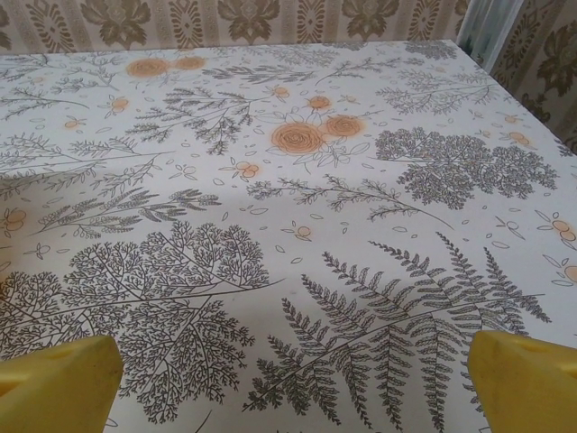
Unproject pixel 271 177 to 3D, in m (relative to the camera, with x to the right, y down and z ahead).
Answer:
(-0.013, -0.027, 0.243)

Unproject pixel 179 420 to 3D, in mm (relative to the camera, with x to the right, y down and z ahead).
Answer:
(-46, 84, 144)

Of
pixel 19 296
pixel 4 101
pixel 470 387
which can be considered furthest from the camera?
pixel 4 101

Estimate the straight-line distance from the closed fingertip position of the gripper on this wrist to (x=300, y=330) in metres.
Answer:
0.081

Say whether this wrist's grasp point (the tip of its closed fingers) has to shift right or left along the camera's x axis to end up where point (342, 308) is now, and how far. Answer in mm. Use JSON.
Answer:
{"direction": "right", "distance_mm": 25}

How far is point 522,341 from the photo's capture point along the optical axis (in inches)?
3.22

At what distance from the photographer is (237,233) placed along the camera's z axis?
0.210 metres

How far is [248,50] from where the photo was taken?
375 millimetres

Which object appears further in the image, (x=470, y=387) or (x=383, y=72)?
(x=383, y=72)

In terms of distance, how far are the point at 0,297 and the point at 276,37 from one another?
0.375 metres

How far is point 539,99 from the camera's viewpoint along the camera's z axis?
1.245ft

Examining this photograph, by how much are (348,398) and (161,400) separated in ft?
0.262

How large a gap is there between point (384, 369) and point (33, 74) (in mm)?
388

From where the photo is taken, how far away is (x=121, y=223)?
0.212 metres

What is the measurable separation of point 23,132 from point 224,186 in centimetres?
17.0

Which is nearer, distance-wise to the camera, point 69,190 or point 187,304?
point 187,304

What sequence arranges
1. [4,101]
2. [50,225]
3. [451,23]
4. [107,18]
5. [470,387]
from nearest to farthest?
1. [470,387]
2. [50,225]
3. [4,101]
4. [107,18]
5. [451,23]

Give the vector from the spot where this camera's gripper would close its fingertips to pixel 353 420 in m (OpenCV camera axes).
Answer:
(0.025, 0.050, 0.053)

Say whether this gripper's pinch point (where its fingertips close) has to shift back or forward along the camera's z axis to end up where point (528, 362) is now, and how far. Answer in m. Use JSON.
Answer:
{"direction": "back", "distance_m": 0.021}

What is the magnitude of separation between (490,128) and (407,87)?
0.085 m

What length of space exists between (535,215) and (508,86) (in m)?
0.270

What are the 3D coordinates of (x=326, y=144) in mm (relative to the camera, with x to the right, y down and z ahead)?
(27, -55, 270)

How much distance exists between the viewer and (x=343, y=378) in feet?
0.516

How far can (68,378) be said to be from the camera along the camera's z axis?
0.073m

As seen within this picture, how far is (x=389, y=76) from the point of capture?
34.8 cm

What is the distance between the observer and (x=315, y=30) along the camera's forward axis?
16.52 inches
